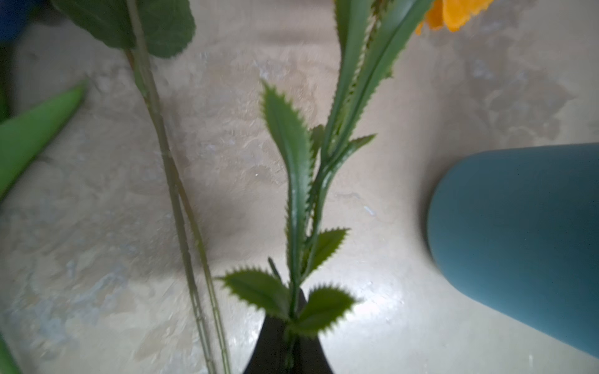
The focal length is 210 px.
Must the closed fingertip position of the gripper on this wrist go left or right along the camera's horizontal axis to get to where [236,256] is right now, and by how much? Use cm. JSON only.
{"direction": "left", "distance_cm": 3.2}

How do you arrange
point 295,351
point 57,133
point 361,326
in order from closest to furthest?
point 295,351 → point 57,133 → point 361,326

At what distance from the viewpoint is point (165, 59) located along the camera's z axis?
0.127 metres

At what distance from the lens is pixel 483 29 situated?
166 millimetres

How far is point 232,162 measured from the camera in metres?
0.133

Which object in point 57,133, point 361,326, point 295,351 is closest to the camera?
point 295,351

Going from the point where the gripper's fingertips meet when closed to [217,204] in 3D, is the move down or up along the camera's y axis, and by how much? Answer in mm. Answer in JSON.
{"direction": "up", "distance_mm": 37}

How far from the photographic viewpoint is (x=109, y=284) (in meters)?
0.121

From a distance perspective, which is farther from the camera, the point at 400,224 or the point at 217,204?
the point at 400,224

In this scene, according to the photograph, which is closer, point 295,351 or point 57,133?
point 295,351

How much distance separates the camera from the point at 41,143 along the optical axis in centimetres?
10.9

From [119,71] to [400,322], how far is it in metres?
0.241

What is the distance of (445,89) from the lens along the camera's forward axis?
160mm

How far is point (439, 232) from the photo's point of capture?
138 mm

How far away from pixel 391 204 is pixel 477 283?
0.062 metres

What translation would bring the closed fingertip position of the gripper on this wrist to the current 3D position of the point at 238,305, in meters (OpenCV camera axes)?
(-0.030, 0.023, 0.039)

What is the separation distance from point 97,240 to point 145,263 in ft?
0.093

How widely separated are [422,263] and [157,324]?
18.1 centimetres

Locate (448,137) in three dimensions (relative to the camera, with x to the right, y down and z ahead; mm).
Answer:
(123, -31, 160)

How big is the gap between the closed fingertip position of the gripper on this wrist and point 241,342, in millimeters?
66

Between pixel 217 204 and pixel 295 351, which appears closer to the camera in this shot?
pixel 295 351

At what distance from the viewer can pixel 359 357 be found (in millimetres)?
146

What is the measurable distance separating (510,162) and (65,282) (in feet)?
0.855

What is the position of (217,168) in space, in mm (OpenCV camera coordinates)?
(-44, -7, 131)

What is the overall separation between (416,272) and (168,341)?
0.560ft

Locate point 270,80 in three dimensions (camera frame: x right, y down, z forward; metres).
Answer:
(-0.011, -0.061, 0.137)

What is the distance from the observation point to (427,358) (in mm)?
155
